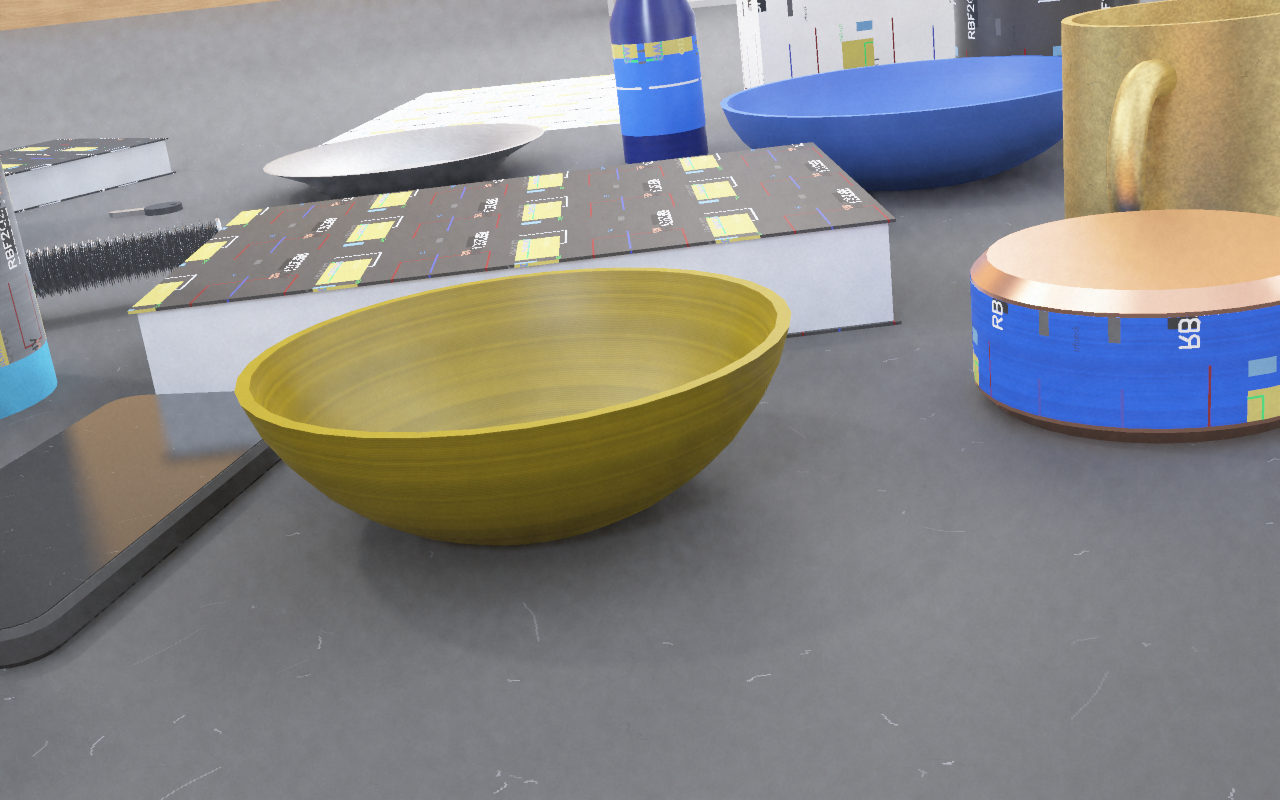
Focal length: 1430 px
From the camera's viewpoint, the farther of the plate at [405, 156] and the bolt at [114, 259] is the plate.
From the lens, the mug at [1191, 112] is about 401 mm away.
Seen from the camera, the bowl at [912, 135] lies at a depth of 552 mm.
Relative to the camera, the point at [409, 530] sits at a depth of 289 mm.
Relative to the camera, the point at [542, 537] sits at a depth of 290 mm.
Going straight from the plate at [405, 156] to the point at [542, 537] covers 562 mm.
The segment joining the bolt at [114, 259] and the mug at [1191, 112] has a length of 385 mm.
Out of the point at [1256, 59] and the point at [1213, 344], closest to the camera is the point at [1213, 344].
